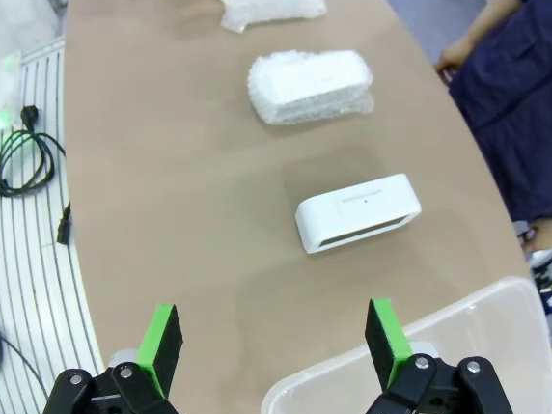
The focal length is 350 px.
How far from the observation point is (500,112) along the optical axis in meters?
0.521

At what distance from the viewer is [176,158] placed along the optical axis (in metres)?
0.447

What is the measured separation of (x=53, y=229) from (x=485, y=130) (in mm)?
806

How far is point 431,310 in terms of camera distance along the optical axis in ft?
1.326

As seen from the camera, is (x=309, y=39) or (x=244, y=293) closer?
(x=244, y=293)

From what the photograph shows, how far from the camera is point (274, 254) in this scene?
1.367 feet

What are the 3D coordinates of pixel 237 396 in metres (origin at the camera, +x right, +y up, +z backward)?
(-0.043, -0.217, -0.363)

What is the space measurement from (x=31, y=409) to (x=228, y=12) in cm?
75.1

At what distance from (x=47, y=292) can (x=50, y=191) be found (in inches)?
7.38

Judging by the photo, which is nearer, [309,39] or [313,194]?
[313,194]

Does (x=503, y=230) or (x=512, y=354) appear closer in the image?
(x=512, y=354)

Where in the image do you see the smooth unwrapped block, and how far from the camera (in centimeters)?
[359, 211], 36.4 centimeters

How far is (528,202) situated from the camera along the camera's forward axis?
54.1cm

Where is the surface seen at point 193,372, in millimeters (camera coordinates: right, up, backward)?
(-94, -192, -368)

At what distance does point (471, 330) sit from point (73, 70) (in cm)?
71.8

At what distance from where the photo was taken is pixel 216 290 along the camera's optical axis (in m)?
0.400

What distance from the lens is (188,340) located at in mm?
380

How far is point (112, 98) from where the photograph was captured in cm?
47.3

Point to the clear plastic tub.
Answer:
[484,344]
